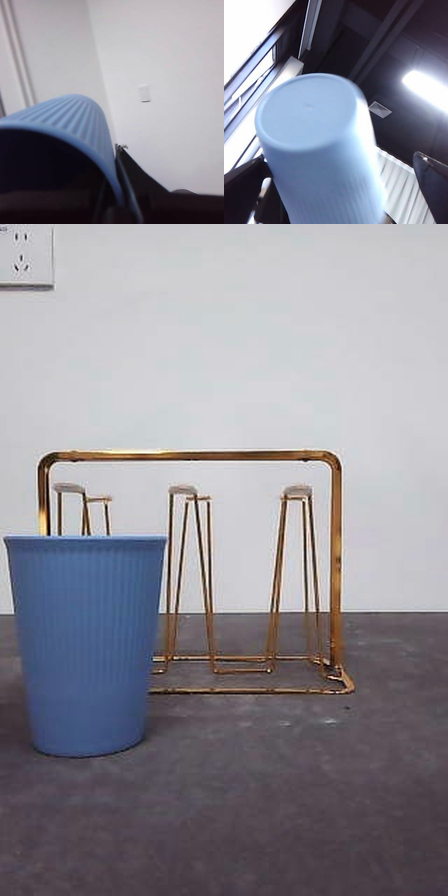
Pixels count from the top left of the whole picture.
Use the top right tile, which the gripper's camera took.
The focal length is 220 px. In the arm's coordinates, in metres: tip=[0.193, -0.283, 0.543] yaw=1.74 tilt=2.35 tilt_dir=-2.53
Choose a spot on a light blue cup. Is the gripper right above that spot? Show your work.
Light blue cup: pixel (322, 154)
Where the gripper would land: (320, 218)
Offset right in the image ≈ -0.006 m
Offset up in the image ≈ -0.035 m (measured in the arm's xy plane; from this camera angle, the point appears above the landing spot)
Image right, in the arm's axes = (cos(yaw), sin(yaw)) = (cos(1.74), sin(1.74)) = (-0.168, 0.986)
Image up, in the arm's axes = (-sin(yaw), cos(yaw)) = (-0.986, -0.168)
Move = offset right × image right + offset up × image up = -0.006 × (-0.168, 0.986) + (-0.035) × (-0.986, -0.168) = (0.036, 0.000) m
Target = tip + move = (0.193, -0.283) + (0.036, 0.000) = (0.229, -0.283) m
Length of the move = √(0.036² + 0.000²) = 0.036 m
Lined up (within 0.02 m)? 0.036 ≥ 0.02, so no
